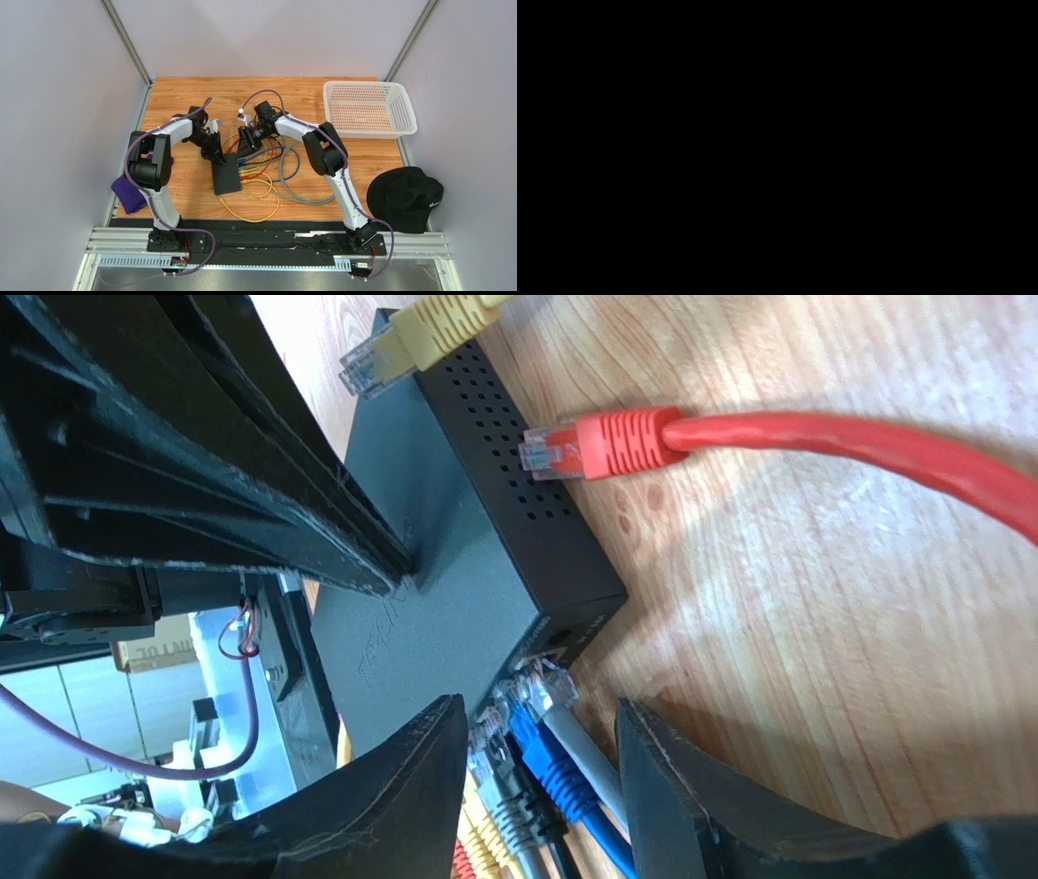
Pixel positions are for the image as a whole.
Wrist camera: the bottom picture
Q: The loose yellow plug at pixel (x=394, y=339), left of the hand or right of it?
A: left
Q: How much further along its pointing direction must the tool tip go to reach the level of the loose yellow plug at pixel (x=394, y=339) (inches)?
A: 2.5 inches
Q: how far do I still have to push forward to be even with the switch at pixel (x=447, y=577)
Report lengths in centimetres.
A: 3.4 centimetres
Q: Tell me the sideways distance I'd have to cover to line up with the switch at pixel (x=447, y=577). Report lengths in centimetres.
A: left: 2.6 centimetres
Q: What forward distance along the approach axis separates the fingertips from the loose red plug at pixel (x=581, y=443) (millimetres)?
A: 34 millimetres
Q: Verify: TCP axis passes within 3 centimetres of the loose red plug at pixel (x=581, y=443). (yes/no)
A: no
